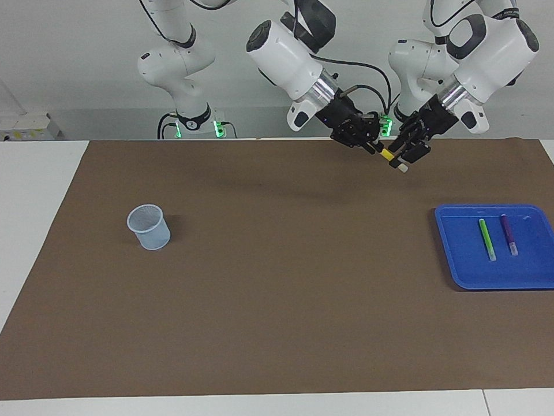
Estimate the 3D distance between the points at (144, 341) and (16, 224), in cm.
55.2
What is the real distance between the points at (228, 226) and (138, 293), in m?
0.292
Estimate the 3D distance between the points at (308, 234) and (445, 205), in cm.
42.1
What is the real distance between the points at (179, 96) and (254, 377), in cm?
90.6
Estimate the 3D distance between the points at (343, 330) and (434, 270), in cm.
30.5
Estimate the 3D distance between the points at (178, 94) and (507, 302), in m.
1.161
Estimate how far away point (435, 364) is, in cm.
82.3
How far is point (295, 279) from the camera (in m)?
0.941
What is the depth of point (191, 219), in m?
1.043
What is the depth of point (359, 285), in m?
0.936
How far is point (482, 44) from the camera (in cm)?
64.9
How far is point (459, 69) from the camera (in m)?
0.682
